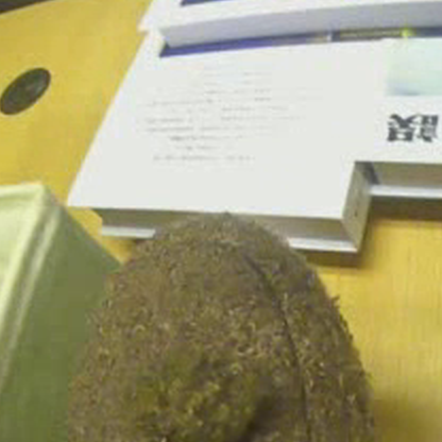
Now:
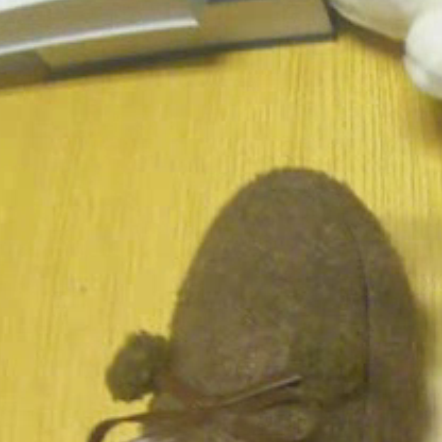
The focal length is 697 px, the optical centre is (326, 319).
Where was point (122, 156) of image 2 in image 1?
out of view
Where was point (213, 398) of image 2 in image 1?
out of view
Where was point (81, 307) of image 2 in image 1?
out of view
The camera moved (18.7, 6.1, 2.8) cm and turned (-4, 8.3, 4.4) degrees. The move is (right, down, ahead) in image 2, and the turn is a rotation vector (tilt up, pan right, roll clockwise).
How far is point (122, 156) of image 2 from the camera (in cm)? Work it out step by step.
In image 1: out of view, so can't triangulate
Depth ≈ 32.6 cm
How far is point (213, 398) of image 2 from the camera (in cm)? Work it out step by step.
In image 1: out of view, so can't triangulate
Depth ≈ 19.2 cm
